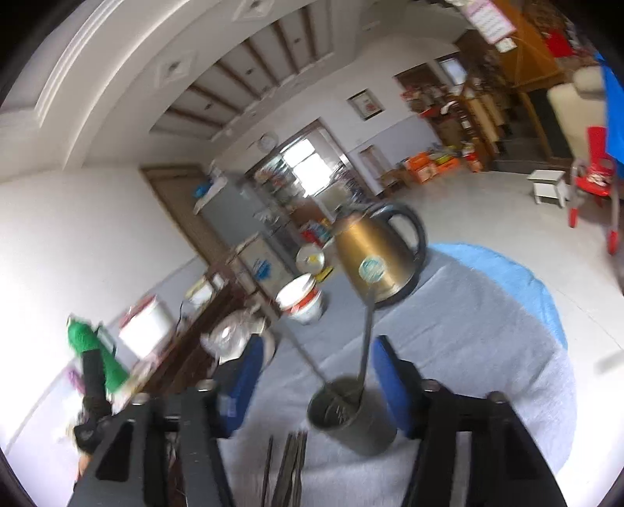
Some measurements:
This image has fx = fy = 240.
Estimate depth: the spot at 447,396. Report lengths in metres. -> 0.072 metres
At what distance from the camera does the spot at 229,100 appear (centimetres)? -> 263.6 centimetres
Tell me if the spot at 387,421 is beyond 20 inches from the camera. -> no
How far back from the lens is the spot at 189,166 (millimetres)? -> 3287 millimetres
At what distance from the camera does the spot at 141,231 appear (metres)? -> 1.885 metres
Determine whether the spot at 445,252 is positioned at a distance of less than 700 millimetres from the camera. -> yes
